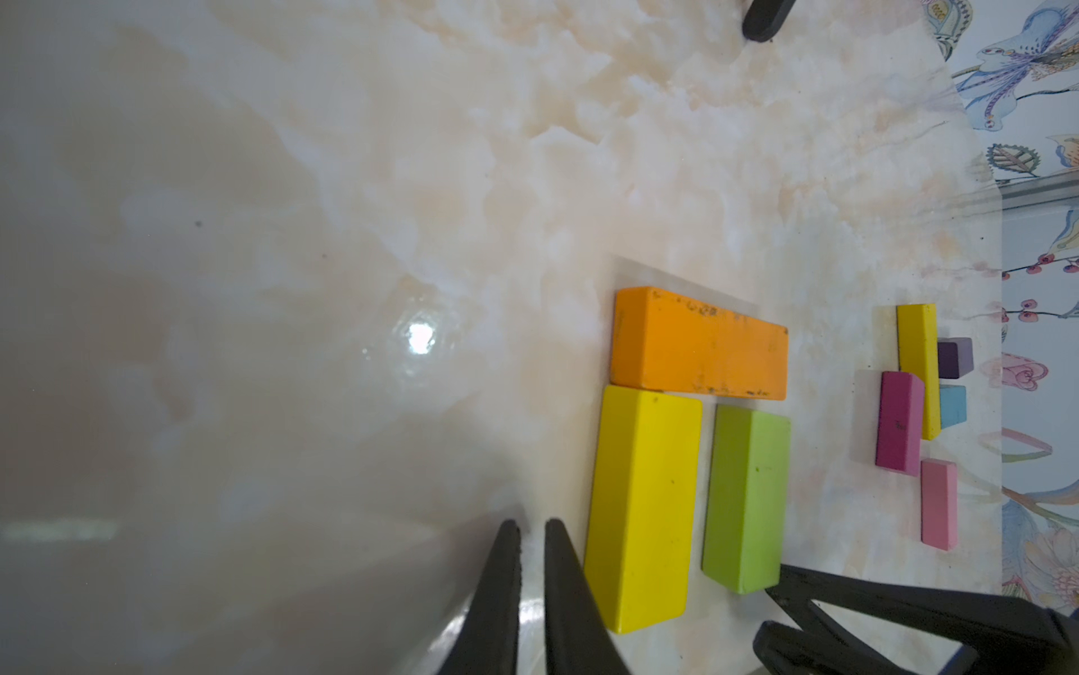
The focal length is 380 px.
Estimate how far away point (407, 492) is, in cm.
8.4
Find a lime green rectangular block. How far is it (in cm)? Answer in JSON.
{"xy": [747, 496], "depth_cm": 13.5}
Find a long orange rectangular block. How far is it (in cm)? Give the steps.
Pixel: (701, 344)
Opposite edges: (696, 393), (704, 302)
Size in pixels = sqrt((704 - 696)^2 + (393 - 302)^2) = 91 px
True size ≈ 2.8 cm
Depth = focal length * true size / size in pixels = 380 * 2.8 / 91 = 11.7 cm
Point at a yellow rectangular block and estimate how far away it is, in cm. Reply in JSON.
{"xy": [642, 508], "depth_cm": 10.4}
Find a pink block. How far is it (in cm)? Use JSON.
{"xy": [939, 505], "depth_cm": 29.3}
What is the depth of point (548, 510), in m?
0.105
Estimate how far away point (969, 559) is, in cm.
38.9
